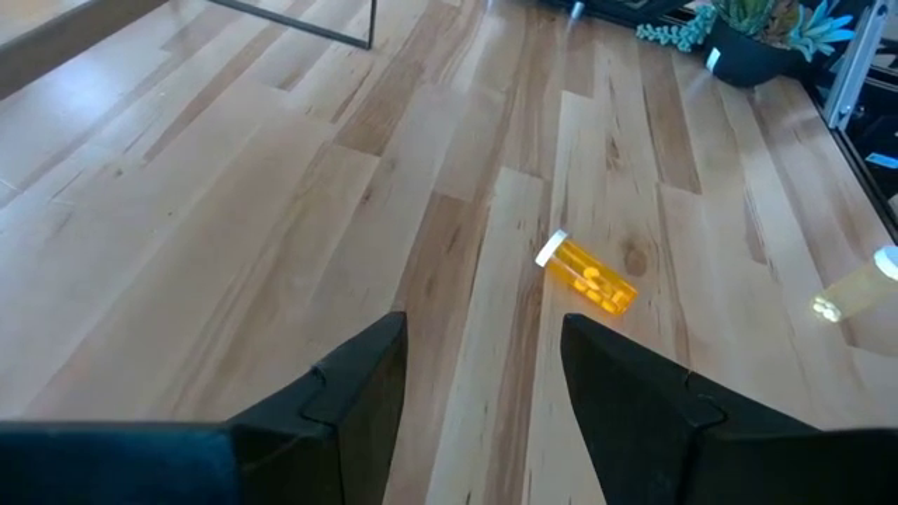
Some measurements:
the yellowish pill bottle at pixel [563, 257] L-R distance from jaws (inches; positive means right) = 2.4
fingertip-to-yellowish medicine bottle at pixel [867, 285] lateral offset (inches; positive means right) = 10.4
the yellowish medicine bottle at pixel [867, 285] offset from the fingertips along pointing direction (inches) = 7.0
